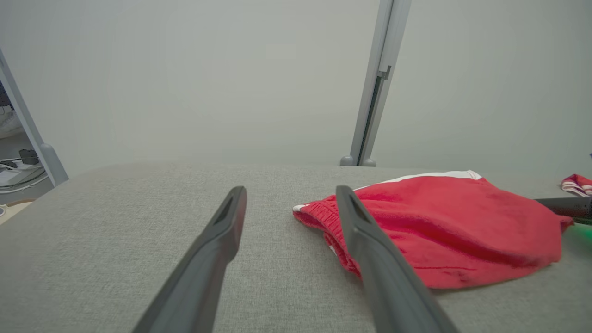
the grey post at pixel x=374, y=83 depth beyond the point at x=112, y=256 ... 16.2 in.
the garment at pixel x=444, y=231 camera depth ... 8.0 in.
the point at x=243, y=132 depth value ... 26.6 in.
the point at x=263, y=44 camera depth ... 21.9 in.
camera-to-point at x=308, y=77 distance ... 23.6 in.
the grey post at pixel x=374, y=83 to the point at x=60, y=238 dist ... 27.0 in.
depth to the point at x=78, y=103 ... 24.1 in.
